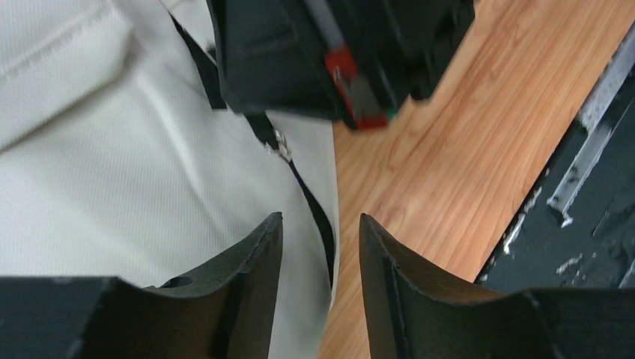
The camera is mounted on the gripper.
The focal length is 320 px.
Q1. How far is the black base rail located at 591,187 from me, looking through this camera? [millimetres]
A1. 184

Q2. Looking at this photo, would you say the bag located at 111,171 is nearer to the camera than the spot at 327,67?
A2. No.

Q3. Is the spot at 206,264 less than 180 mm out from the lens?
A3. Yes.

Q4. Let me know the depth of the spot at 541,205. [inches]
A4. 7.2

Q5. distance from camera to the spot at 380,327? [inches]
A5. 3.5

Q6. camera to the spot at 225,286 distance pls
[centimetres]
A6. 6.8

